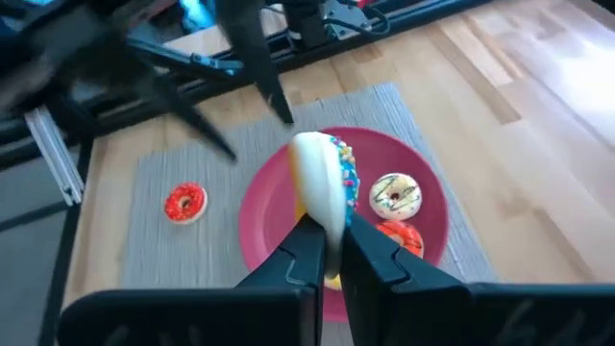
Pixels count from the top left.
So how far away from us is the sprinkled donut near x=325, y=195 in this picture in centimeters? Approx. 8.8 cm.
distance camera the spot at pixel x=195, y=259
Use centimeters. Approx. 33.3 cm.
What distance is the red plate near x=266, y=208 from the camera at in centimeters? Approx. 33.4 cm.
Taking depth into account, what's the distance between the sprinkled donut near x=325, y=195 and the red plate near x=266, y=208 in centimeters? Approx. 25.2 cm.
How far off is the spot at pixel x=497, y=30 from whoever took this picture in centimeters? Approx. 42.2 cm.
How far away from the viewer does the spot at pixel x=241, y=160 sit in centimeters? Approx. 39.2 cm.
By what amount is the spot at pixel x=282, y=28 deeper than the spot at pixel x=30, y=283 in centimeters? Approx. 14.2 cm.
